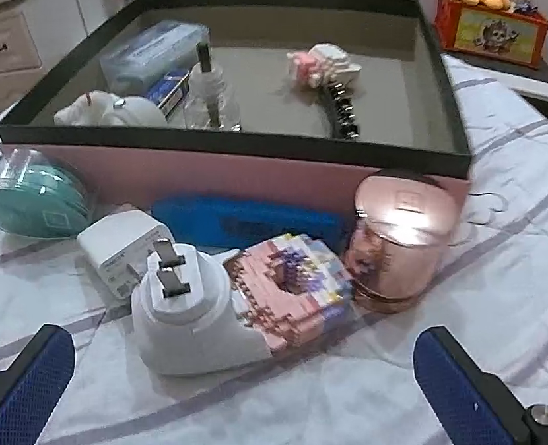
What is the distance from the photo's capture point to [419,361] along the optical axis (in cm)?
10.7

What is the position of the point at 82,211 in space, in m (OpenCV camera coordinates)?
(-0.110, -0.006, 0.216)

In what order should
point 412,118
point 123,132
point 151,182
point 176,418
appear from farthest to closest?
point 412,118
point 151,182
point 123,132
point 176,418

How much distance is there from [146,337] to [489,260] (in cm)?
17.9

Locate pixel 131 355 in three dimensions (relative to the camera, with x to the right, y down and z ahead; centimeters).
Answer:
(-6.6, 6.3, 17.6)

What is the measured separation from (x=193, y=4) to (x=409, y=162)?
296mm

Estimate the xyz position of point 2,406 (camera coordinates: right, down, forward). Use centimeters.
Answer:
(-5.6, 3.9, 6.5)

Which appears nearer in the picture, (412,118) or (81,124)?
(81,124)

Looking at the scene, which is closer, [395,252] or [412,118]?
[395,252]

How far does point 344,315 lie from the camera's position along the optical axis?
17.9cm

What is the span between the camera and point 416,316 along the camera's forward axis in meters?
0.184

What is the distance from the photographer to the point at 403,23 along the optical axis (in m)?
0.332

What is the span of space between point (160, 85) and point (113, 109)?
8.7 centimetres

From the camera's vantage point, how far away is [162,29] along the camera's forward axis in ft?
1.109

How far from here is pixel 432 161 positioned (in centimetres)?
17.7

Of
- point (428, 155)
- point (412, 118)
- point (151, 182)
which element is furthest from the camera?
point (412, 118)

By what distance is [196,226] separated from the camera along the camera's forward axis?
0.701 feet

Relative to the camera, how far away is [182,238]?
0.217 metres

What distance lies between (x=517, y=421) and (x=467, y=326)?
0.396 ft

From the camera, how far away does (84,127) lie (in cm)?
20.1

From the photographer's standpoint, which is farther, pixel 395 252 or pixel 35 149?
pixel 35 149

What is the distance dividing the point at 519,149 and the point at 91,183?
0.975ft

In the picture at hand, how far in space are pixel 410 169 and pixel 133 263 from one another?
137 millimetres
